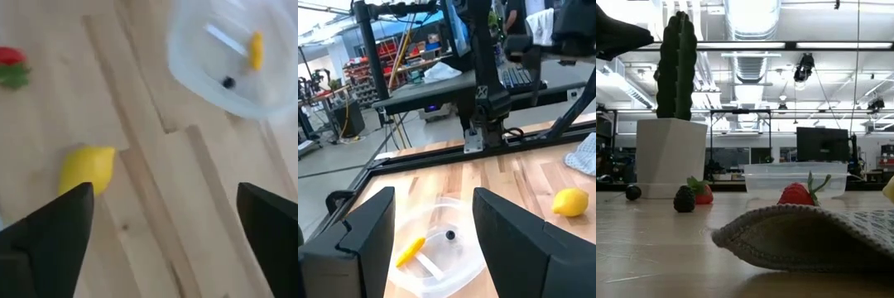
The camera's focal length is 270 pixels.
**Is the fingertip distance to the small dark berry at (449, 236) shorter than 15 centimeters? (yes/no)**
no

